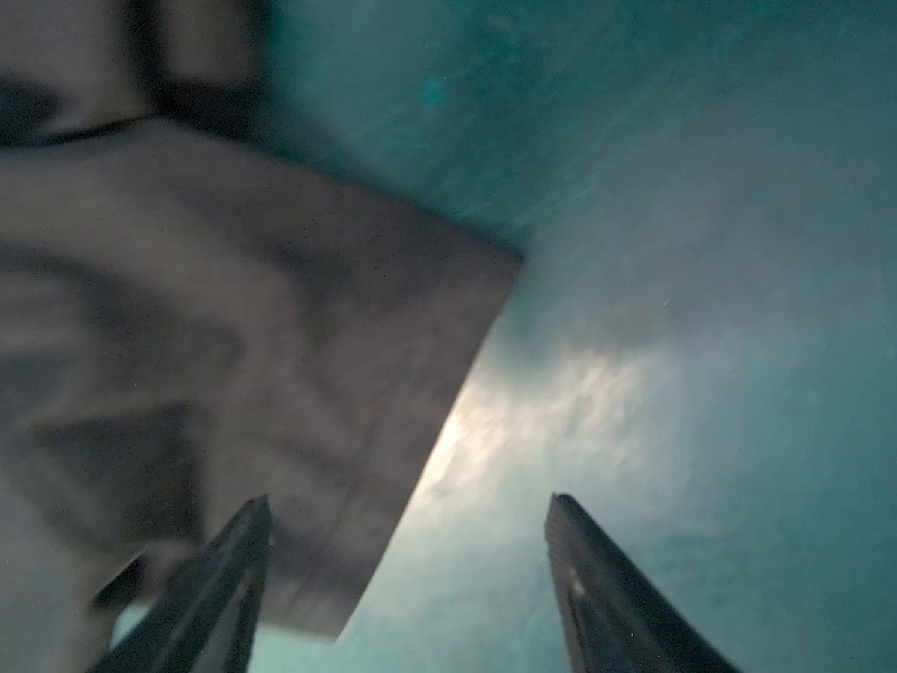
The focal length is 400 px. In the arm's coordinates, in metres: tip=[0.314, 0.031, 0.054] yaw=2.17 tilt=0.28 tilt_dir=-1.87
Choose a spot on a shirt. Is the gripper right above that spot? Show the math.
Shirt: at (196, 330)
Spot straight below the gripper: (416, 429)
Offset right in the picture ≈ -0.069 m
Offset up in the picture ≈ 0.032 m
Picture right, in the arm's axes = (cos(yaw), sin(yaw)) = (cos(2.17), sin(2.17)) = (-0.564, 0.826)
Picture up, in the arm's axes = (-sin(yaw), cos(yaw)) = (-0.826, -0.564)
Move = offset right * picture right + offset up * picture up = -0.069 * (-0.564, 0.826) + 0.032 * (-0.826, -0.564) = (0.012, -0.075) m
New position = tip + move = (0.314, 0.031) + (0.012, -0.075) = (0.326, -0.044) m
Length of the move = sqrt(0.012^2 + (-0.075)^2) = 0.076 m
Lined up (within 0.02 m)? 0.076 >= 0.02, so no
